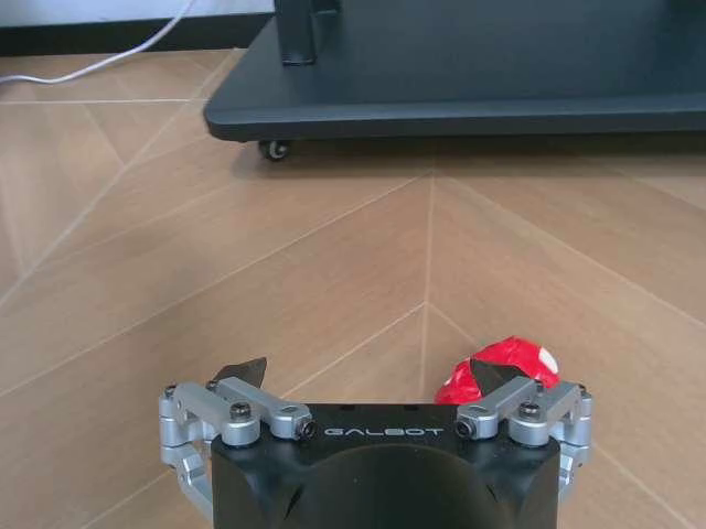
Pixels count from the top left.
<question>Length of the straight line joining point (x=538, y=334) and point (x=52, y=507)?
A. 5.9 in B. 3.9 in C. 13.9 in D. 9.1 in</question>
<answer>C</answer>
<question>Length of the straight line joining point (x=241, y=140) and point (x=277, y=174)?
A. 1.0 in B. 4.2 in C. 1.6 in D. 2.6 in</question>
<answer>D</answer>
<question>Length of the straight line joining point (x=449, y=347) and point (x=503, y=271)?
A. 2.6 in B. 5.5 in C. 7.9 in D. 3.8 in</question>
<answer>D</answer>
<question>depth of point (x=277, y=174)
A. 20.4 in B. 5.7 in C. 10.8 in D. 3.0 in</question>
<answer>A</answer>
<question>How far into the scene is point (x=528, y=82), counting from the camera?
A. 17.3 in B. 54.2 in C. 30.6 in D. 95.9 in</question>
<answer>A</answer>
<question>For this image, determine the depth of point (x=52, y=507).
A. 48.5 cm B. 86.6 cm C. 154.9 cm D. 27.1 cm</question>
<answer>D</answer>
